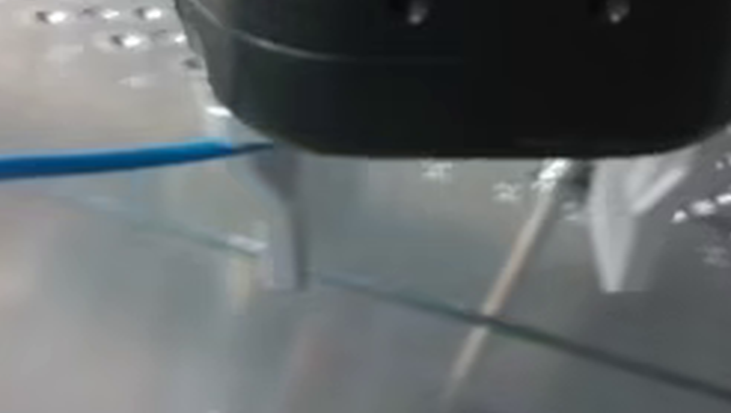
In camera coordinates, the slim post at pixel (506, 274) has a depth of 8.2 in.
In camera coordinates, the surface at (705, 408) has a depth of 7.5 in.
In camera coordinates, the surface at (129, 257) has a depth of 7.0 in.
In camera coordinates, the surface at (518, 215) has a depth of 9.1 in.
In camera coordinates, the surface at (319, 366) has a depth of 6.6 in.
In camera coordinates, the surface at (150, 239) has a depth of 7.2 in.
